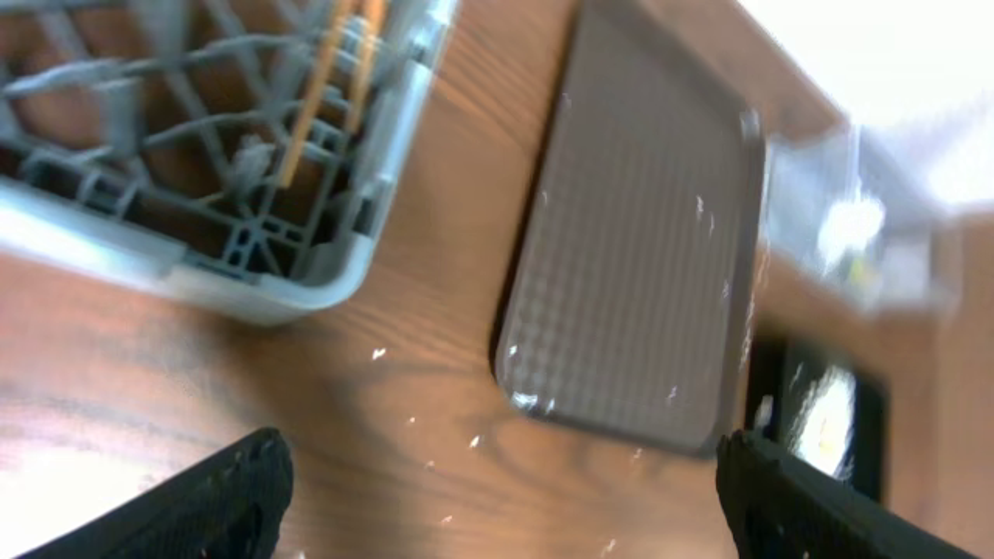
The distance from the fingertips to the grey dish rack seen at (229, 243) is 236 millimetres.
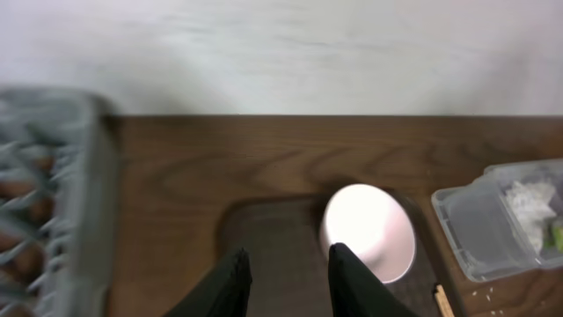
The distance from the fingertips to the grey lattice dish rack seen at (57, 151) is 335 millimetres.
